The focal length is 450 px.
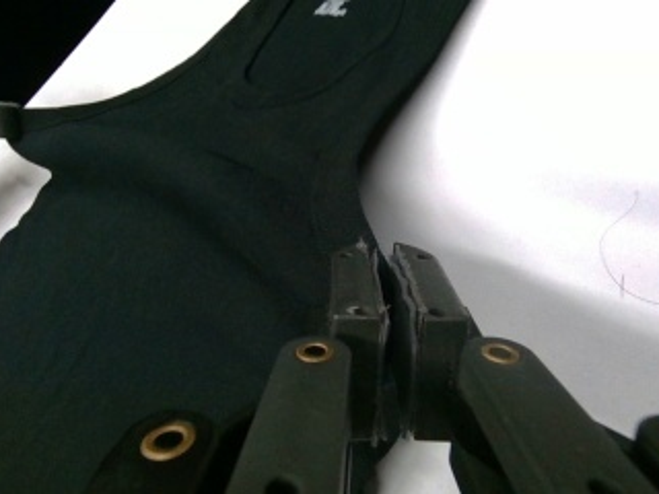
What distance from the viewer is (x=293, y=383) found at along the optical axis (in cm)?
6.3

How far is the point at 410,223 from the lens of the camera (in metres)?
0.179

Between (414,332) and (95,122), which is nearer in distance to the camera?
(414,332)

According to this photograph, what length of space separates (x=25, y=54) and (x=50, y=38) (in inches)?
1.52

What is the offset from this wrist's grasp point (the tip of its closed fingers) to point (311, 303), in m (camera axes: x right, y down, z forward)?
(-0.017, 0.016, 0.064)

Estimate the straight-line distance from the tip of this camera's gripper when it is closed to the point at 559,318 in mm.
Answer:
66

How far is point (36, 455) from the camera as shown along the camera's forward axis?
219mm

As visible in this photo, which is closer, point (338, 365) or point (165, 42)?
point (338, 365)

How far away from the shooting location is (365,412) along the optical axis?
76 mm

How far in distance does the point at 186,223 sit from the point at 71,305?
0.301 ft

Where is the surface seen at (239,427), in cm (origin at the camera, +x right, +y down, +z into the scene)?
(-1.2, 2.5, 6.1)

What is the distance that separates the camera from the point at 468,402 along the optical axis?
0.062m

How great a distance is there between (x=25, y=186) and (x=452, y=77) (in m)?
0.379

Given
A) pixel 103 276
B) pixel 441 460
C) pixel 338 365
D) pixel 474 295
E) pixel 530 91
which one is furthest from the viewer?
pixel 103 276

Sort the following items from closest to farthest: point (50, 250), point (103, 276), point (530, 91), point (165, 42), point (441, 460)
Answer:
point (441, 460), point (530, 91), point (103, 276), point (50, 250), point (165, 42)

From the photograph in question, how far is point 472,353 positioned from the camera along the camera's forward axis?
69mm

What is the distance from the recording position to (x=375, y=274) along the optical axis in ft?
0.307

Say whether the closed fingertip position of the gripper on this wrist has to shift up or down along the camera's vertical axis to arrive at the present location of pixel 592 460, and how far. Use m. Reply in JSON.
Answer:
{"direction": "down", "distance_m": 0.017}

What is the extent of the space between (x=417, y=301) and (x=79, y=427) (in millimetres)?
205

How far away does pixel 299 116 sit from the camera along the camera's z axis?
247 mm

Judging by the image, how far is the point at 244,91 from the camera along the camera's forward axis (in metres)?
0.289

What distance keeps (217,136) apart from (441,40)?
140mm

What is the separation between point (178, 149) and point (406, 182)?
16.1 centimetres

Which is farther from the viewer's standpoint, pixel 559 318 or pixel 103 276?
pixel 103 276

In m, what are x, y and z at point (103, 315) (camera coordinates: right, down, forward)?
(-0.123, 0.038, 0.246)

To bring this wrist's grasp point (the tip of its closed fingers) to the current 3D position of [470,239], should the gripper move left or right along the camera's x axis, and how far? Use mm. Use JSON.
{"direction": "right", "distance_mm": 41}

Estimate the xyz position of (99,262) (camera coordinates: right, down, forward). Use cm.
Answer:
(-14.0, 0.9, 27.3)
